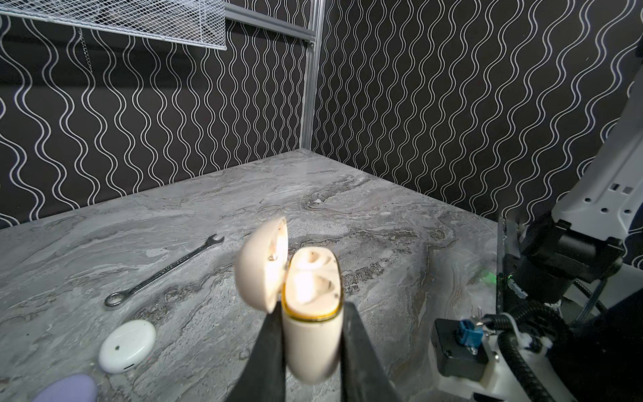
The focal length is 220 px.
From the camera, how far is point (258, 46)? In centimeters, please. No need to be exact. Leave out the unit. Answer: 70
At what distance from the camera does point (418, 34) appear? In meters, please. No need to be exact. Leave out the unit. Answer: 0.65
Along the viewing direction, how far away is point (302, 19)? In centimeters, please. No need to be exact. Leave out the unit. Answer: 79
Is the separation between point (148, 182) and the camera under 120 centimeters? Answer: Yes
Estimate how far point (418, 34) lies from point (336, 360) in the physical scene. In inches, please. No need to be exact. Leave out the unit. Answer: 31
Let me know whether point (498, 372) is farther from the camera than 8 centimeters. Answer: Yes
